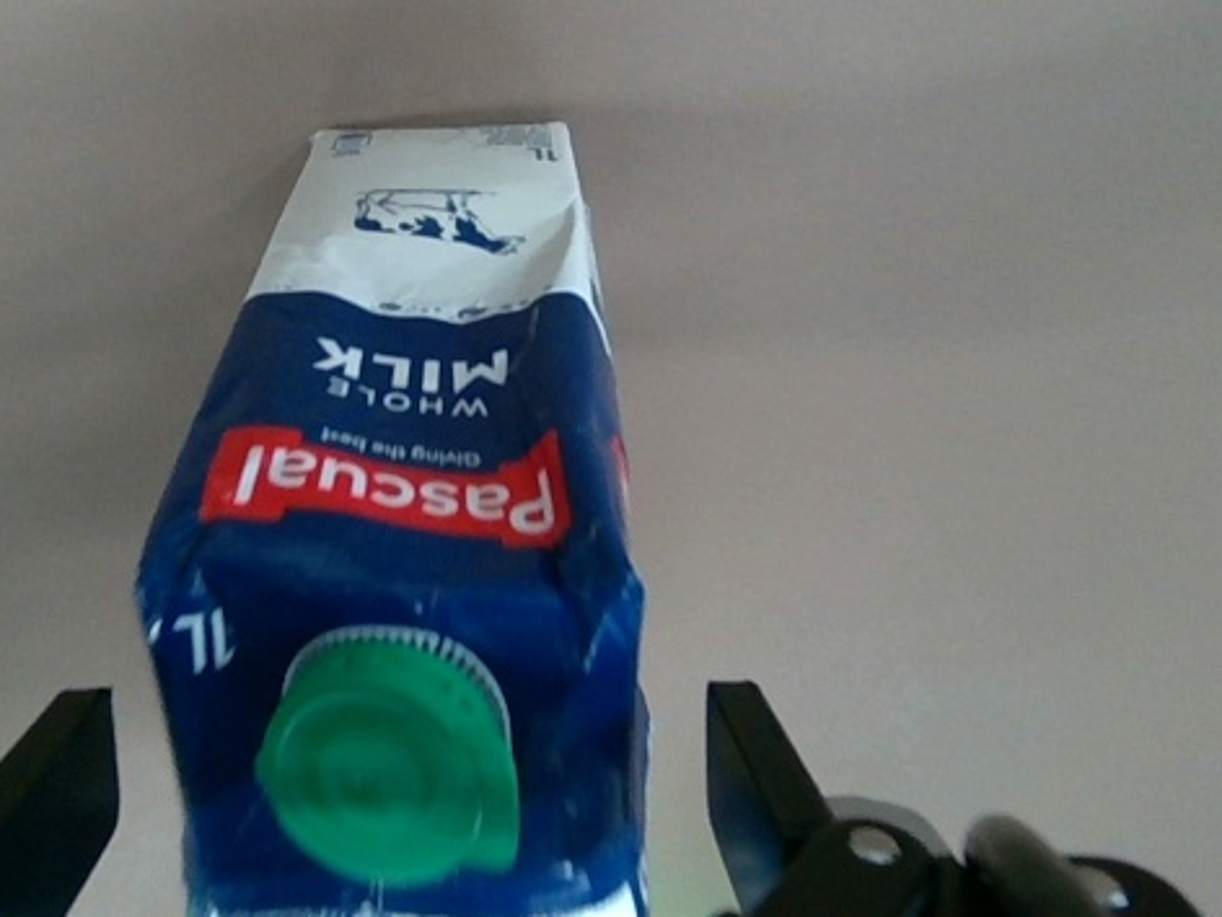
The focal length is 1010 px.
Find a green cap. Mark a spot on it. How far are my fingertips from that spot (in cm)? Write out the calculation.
Where the fingertips would meet: pixel (411, 700), depth ≈ 16.4 cm
Green cap: pixel (387, 773), depth ≈ 12.9 cm
Ahead = object depth - fingertip depth = 12.9 - 16.4 = -3.5 cm
Right of the fingertips ≈ -0.1 cm
Down from the fingertips ≈ -0.3 cm
Total distance = √(ahead² + right² + down²) = √((-3.5)² + (-0.1)² + (-0.3)²) = 3.5 cm
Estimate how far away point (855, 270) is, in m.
0.322
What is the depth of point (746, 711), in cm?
13.5
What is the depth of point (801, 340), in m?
0.332
